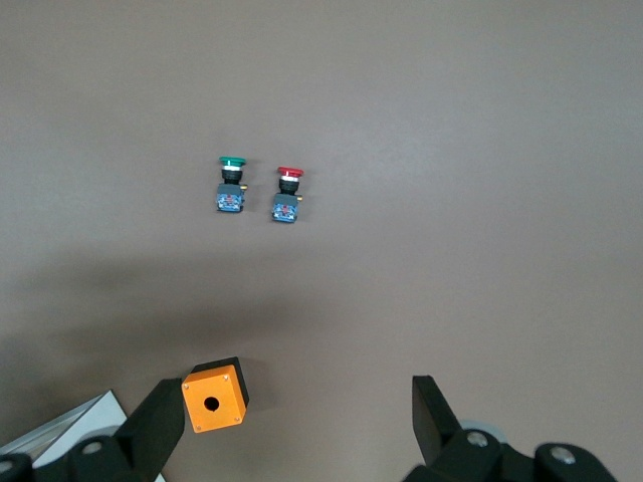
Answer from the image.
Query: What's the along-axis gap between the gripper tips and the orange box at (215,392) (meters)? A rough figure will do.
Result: 0.37 m in the pointing direction.
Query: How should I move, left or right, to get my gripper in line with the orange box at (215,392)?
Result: Left for the orange box at (215,392).
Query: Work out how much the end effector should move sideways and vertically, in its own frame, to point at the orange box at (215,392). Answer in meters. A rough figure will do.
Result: Move the gripper 0.14 m to the left and 0.20 m down.
